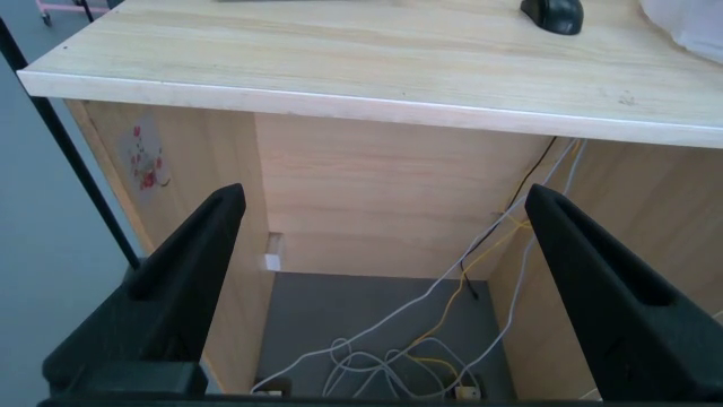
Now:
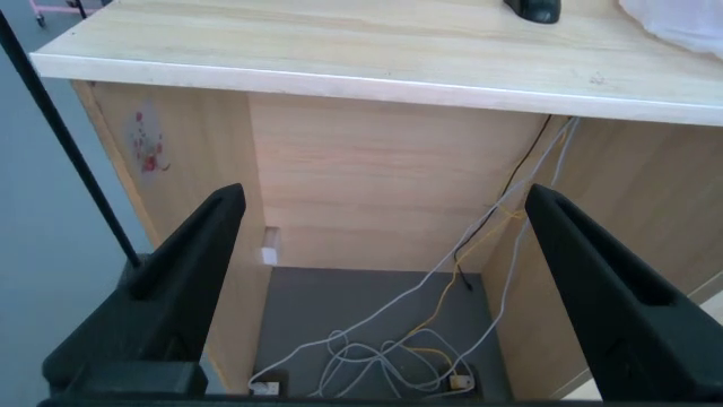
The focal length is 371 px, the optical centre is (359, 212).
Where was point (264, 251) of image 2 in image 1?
[268, 257]
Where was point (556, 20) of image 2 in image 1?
[578, 31]
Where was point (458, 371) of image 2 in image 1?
[463, 382]
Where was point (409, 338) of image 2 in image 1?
[414, 347]
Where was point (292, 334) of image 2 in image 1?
[294, 341]
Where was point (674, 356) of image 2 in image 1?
on the gripper
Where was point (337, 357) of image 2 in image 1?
[340, 366]
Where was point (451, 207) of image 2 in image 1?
[458, 215]
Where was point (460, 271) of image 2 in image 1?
[466, 279]
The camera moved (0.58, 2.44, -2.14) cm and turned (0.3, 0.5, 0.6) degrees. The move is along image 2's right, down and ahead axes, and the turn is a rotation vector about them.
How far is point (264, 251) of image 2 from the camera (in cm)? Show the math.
Same point in image 1: (268, 257)
Lens distortion: small
Corrected for the turn = (268, 257) rotated by (-0.3, -0.5, -0.6) degrees = (265, 260)
Shift in y = 260 − 251 = 9 px, too small to triangulate
Depth ≈ 110.4 cm
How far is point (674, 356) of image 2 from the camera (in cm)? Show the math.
Same point in image 1: it moves with the camera, so can't triangulate
Depth ≈ 7.0 cm
